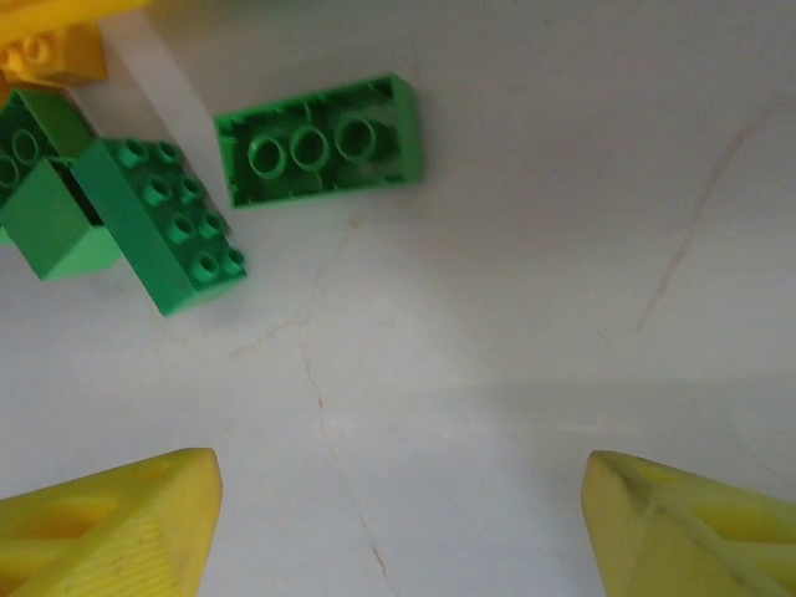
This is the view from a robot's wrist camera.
the green brick near 51,220 lateral position vs fingertips:
left by 13 cm
vertical error from the gripper axis to the green lego near 343,139, wrist view:
up by 5 cm
the green lego near 343,139 distance along gripper axis:
9 cm
the green lego near 343,139 L-R distance from jaws:
left by 2 cm
the green brick near 51,220 ahead of fingertips along the gripper's axis:
10 cm
